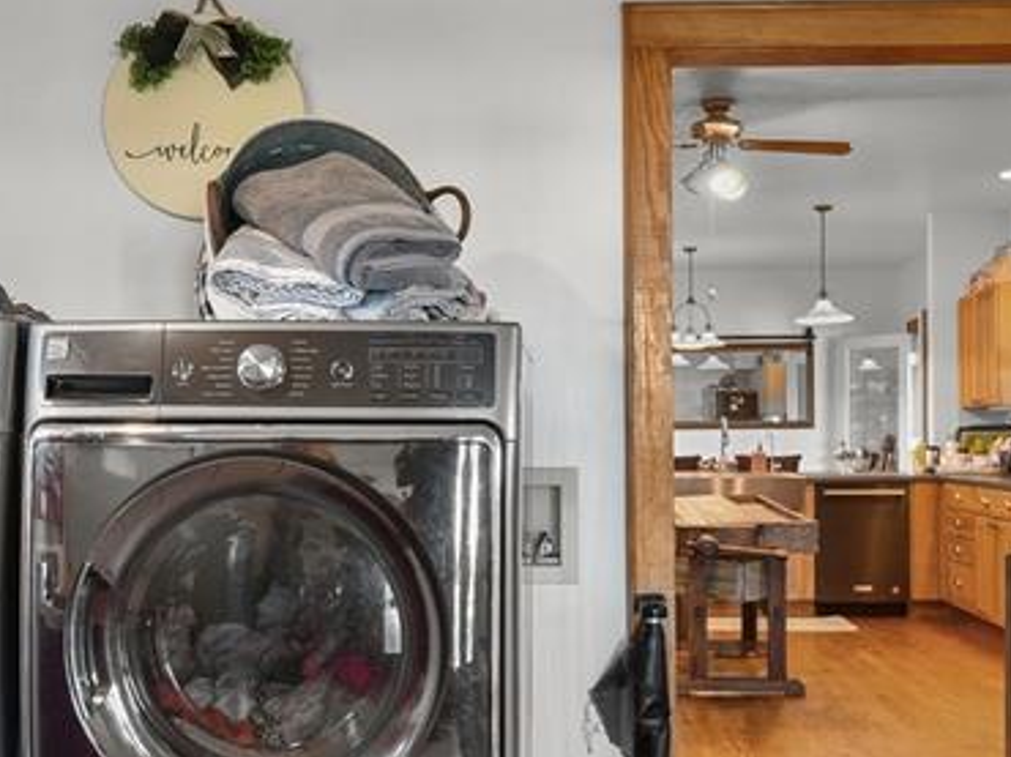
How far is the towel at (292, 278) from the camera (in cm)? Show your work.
Endpoints: (203, 291), (361, 295)
Real size ≈ 26.8 cm
Apparent size = √((361 - 203)² + (295 - 291)²) = 158 px
Focal length ≈ 1160 px
Distance from the camera = focal length × real size / apparent size = 1160 × 26.8 / 158 = 196.8 cm
